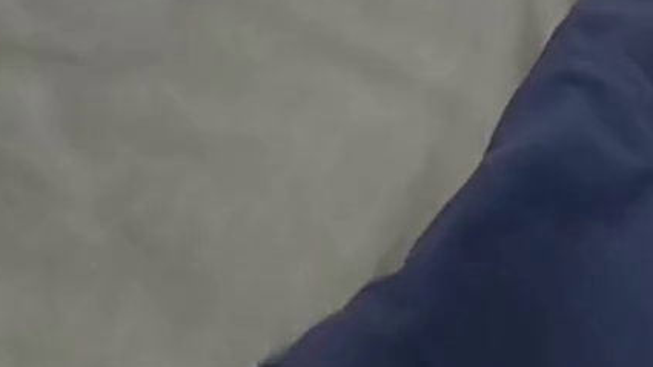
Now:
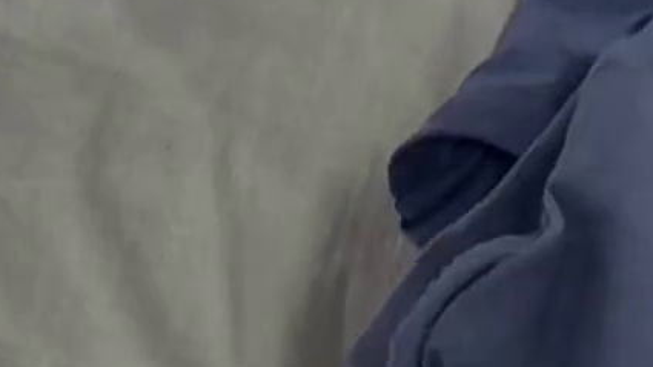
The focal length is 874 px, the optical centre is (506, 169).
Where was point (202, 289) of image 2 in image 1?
out of view
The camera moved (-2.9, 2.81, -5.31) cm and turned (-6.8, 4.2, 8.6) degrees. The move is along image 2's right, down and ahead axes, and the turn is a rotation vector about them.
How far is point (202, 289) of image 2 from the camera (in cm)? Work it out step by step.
In image 1: out of view, so can't triangulate
Estimated depth ≈ 24.7 cm
